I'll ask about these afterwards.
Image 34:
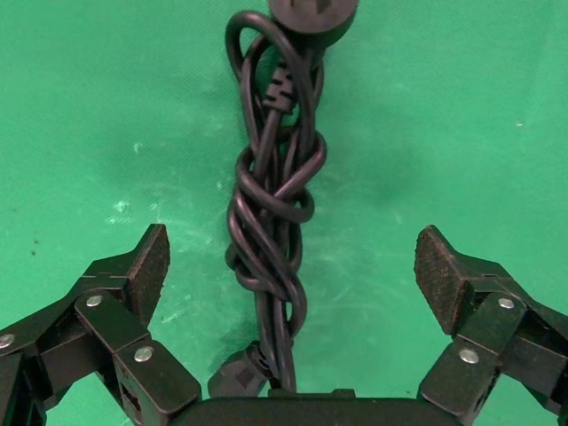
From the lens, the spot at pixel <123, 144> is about 19 centimeters away.
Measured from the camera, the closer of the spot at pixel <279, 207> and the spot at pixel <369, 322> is the spot at pixel <279, 207>.
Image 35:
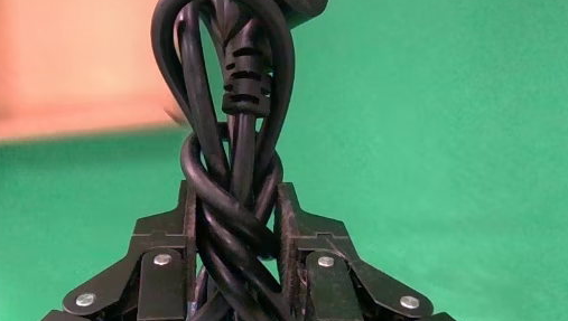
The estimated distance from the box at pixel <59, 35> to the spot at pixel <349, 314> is 35 centimeters.
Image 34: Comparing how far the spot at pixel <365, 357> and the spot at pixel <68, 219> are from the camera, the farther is the spot at pixel <365, 357>.
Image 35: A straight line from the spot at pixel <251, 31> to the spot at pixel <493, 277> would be 30 centimeters long.
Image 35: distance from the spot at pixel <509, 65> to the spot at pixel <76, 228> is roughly 34 centimeters
